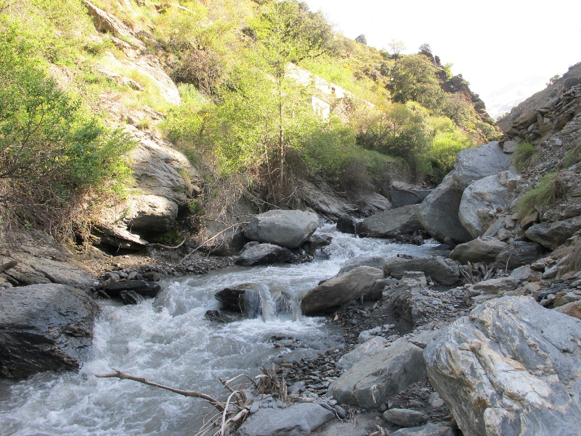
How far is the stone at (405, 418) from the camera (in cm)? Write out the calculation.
Edges: (382, 415), (427, 420)
True span ≈ 35.3 cm
Span in pixels = sqrt((427 - 382)^2 + (420 - 415)^2) = 45 px
Focal length ≈ 380 px
Distance from the camera = focal length * true span / span in pixels = 380 * 35.3 / 45 = 298.1 cm
